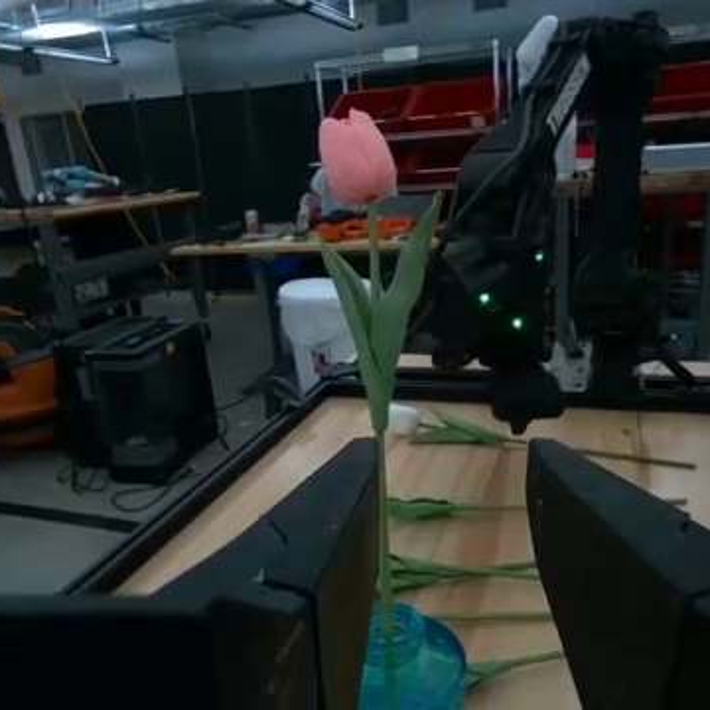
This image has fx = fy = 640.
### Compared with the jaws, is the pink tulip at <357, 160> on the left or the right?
left

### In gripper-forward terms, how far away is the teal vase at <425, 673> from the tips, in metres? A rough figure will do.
0.13

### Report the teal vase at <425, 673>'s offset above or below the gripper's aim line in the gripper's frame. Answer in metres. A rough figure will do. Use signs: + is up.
-0.18

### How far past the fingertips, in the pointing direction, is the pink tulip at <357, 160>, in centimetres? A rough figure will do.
21

